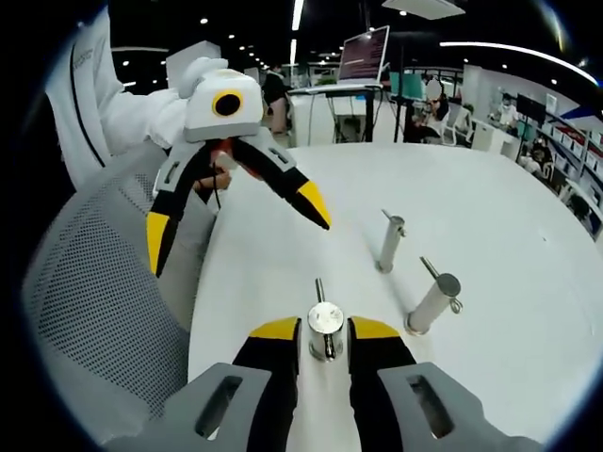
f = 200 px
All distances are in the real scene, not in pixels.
<question>How far would I have to move to get from point [375, 288] to point [268, 312] in a straight line? Reply in plain English.</question>
<answer>The Euclidean distance from point [375, 288] to point [268, 312] measures 10.4 centimeters.</answer>
<question>From the camera's viewpoint, is point [353, 122] closer in than point [268, 312]?</question>
<answer>nope</answer>
<question>distance between point [353, 122] and point [456, 233]? Reply in plain English.</question>
<answer>The vector from point [353, 122] to point [456, 233] has a length of 250.1 centimeters.</answer>
<question>What is the true 3D distance from point [195, 343] to point [280, 307]? Reply in plain English.</question>
<answer>The straight-line distance between point [195, 343] and point [280, 307] is 9.3 centimeters.</answer>
<question>Looking at this photo, what's the depth of point [321, 151]? Reply in plain English.</question>
<answer>The camera is separated from point [321, 151] by 48.4 centimeters.</answer>
<question>What's the z-distance of point [195, 343] from the camera? Reply in plain English.</question>
<answer>The camera sees point [195, 343] at a depth of 14.3 centimeters.</answer>
<question>Work out how far point [280, 307] is from the camera's viewpoint. Reply in plain English.</question>
<answer>The distance between the lens and point [280, 307] is 17.6 centimeters.</answer>
